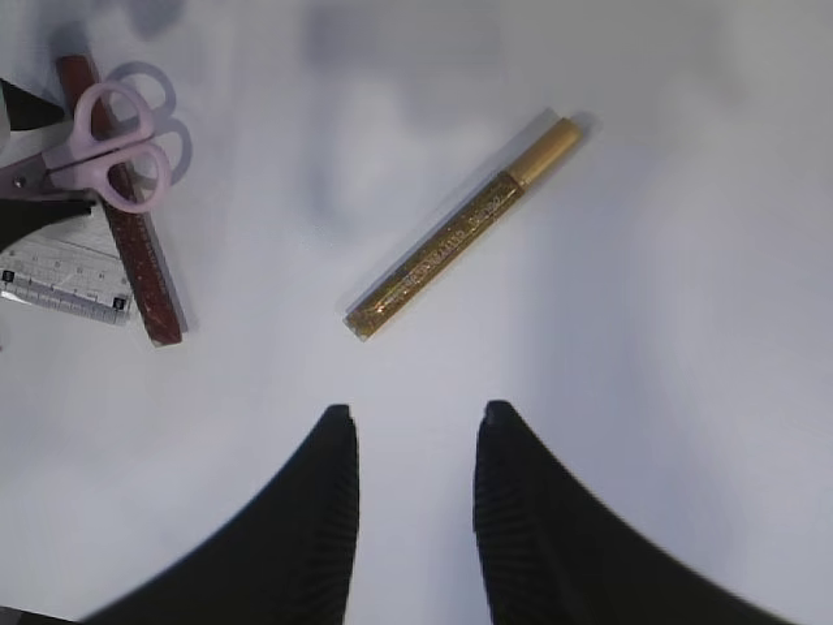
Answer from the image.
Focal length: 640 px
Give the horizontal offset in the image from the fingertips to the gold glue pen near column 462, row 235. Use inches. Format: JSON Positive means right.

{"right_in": 1.0}

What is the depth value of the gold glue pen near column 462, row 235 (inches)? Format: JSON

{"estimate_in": 10.8}

